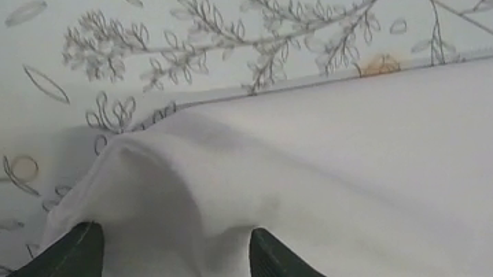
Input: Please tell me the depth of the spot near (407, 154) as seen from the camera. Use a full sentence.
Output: Judging by eye, the spot near (407, 154) is 18.3 centimetres from the camera.
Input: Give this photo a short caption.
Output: White cloth on a leaf-patterned surface
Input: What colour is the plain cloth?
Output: The plain cloth is white.
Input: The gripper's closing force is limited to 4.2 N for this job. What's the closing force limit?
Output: 4.2 N
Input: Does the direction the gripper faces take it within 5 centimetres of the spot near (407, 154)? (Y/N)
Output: N
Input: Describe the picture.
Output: A plain white cloth with a raised fold lies on a pale surface patterned with leafy sprigs, with two dark gripper fingertips at the bottom edge.
